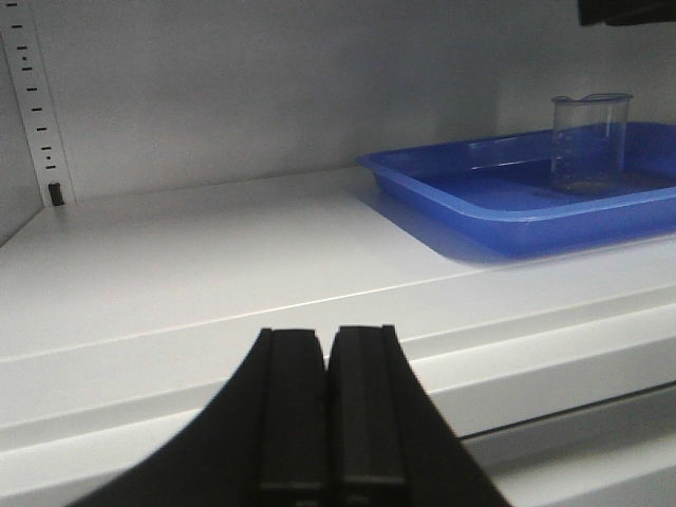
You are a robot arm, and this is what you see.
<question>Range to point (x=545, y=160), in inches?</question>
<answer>21.3 inches</answer>
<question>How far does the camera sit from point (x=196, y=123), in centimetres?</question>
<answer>57.0 centimetres</answer>
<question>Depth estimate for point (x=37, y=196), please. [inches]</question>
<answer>21.0 inches</answer>
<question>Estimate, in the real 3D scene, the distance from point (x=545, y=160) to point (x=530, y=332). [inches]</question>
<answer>14.1 inches</answer>
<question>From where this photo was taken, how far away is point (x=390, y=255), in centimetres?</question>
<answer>32.6 centimetres</answer>
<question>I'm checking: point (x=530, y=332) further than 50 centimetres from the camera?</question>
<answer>No</answer>
